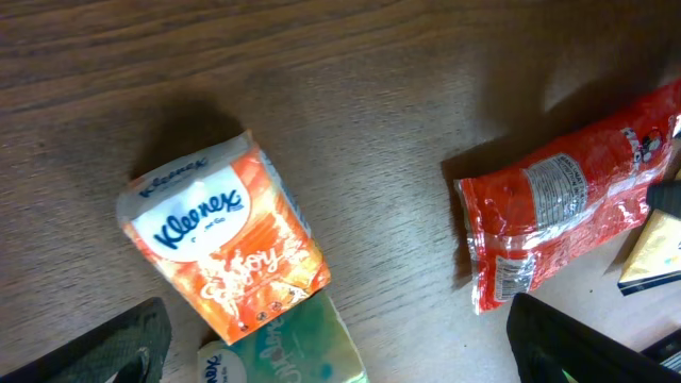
**Distance of point (624,259) from the lens? Roughly is fine.**
Approximately 32 cm

**How far from point (313,87) is point (264,214)? Roughly is fine.**
Approximately 5 cm

**Of point (153,154) and point (508,229), which is a longer way from the camera?**
Point (508,229)

**Given point (453,204) and point (31,300), return the one farther from the camera.**
Point (453,204)

**distance point (153,154) and point (453,204)
Roughly is fine.**
Approximately 16 cm

**Please report the distance between the lens and point (264,214). Roughly is fine.**
Approximately 12 cm

**Check whether the distance from the camera to point (313,87) is below 22 cm. Reply YES or NO.**
YES

